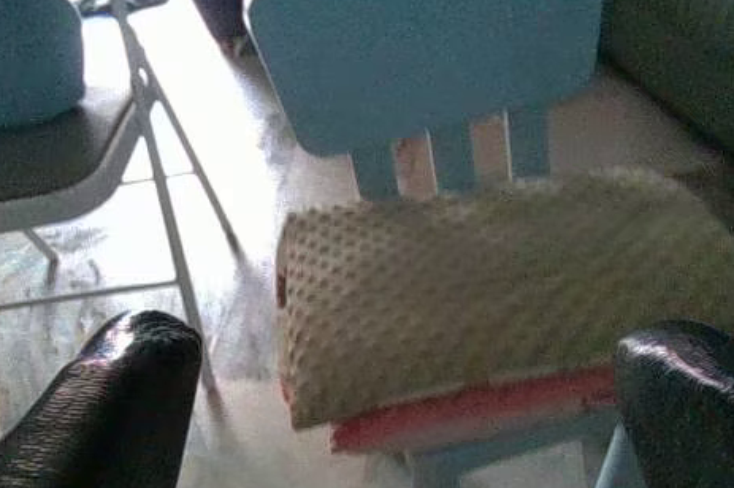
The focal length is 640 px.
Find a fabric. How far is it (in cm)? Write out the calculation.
Location: (414, 300)
Endpoints: (282, 325), (725, 230)
Apparent span = √((725 − 282)² + (325 − 230)²) = 453 px
Real span ≈ 40.8 cm
Distance = focal length × real span ÷ apparent span = 640 × 40.8 ÷ 453 = 57.6 cm
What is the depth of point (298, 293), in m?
0.606
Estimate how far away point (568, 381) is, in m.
0.537
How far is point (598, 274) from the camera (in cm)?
55.2
